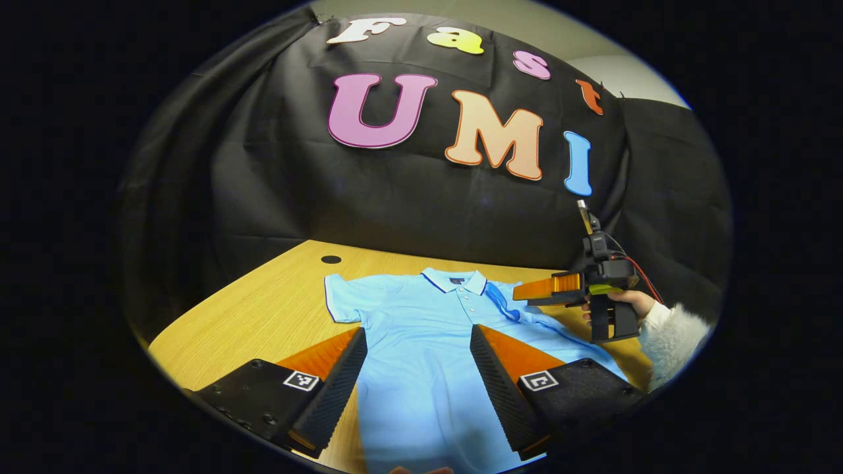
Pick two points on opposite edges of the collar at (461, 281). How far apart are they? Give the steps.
Physical span: about 14.2 cm
Edges: (427, 279), (486, 283)
Span in the image = sqrt((486 - 427)^2 + (283 - 279)^2) = 59 px
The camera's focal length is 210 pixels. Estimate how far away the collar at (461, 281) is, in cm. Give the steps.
Depth = focal length * physical span / span in the image = 210 * 14.2 / 59 = 50.5 cm
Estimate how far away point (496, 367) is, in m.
0.085
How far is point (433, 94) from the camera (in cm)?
47.6
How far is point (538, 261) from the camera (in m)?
0.664
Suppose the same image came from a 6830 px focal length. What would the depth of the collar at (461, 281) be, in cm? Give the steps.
Depth = focal length * physical span / span in the image = 6830 * 14.2 / 59 = 1643.8 cm
